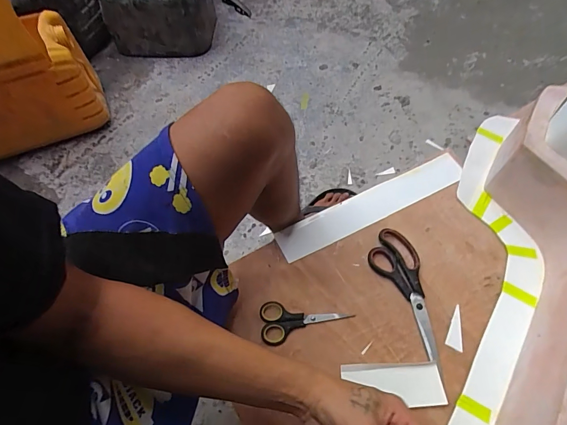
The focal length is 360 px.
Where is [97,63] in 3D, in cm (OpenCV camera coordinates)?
(-61.2, -49.1, 118.0)

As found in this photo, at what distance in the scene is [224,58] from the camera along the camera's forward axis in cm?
116.5

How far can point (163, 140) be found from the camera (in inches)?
14.35

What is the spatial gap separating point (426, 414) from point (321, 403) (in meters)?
0.199

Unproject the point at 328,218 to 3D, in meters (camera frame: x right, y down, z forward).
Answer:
(0.077, 0.010, 0.612)

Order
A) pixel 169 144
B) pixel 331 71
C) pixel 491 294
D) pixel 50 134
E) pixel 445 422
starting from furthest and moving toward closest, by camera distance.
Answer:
pixel 331 71
pixel 50 134
pixel 491 294
pixel 445 422
pixel 169 144

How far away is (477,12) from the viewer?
128.7cm

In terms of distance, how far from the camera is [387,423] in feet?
1.146

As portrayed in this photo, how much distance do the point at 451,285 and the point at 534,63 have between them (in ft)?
3.158

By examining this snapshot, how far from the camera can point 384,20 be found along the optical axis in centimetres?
126.6

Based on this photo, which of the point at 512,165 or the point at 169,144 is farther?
the point at 512,165

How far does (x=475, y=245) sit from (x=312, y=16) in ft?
3.458

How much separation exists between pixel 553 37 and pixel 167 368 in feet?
4.763

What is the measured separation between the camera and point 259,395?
36.6 centimetres

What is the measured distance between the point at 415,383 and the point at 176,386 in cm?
31.6

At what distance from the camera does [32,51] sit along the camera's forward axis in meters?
0.796

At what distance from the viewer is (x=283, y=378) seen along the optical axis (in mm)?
364

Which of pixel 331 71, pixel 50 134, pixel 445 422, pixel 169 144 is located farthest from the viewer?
pixel 331 71

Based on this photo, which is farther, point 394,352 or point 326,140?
point 326,140

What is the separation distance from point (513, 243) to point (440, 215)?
121 millimetres

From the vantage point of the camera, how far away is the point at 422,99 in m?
1.066

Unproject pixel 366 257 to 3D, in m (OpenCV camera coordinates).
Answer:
(0.133, 0.071, 0.574)

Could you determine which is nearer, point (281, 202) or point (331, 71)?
point (281, 202)
